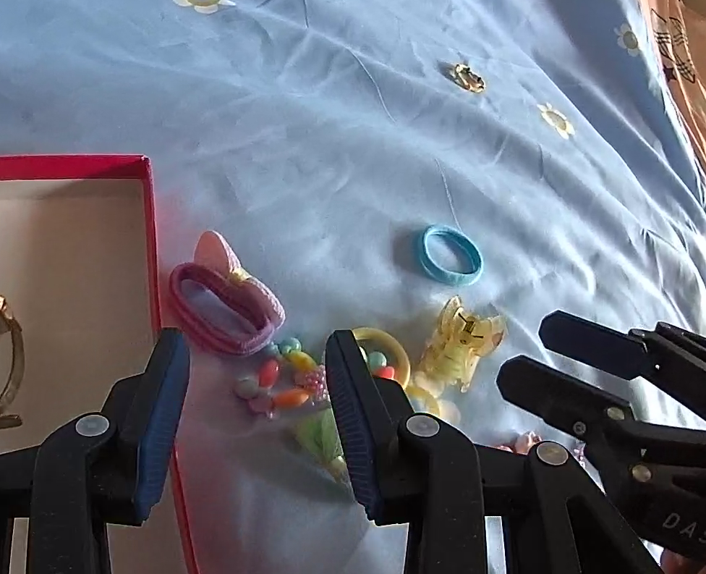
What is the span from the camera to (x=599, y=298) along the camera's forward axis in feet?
0.915

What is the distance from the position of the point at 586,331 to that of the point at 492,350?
5.4 cm

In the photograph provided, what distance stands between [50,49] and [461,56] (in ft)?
1.106

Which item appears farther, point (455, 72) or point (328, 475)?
point (455, 72)

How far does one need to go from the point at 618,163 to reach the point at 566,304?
9.22 inches

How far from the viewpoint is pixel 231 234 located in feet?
0.658

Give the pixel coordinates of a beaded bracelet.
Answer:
(285, 383)

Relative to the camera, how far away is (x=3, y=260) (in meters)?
0.148

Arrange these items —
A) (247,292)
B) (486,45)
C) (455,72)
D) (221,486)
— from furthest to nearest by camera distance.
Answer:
(486,45) > (455,72) > (247,292) > (221,486)

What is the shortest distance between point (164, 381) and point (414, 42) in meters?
0.350

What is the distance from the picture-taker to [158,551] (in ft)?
0.421

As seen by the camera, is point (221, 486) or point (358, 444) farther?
point (221, 486)

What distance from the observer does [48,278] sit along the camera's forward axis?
15.5cm

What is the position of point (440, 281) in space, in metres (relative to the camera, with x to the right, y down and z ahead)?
(0.046, -0.002, 0.233)

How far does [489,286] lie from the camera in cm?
24.4

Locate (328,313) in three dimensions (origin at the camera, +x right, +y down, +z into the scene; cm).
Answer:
(-1.1, 1.2, 20.1)

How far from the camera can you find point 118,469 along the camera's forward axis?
6.8 cm

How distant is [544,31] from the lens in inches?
18.44
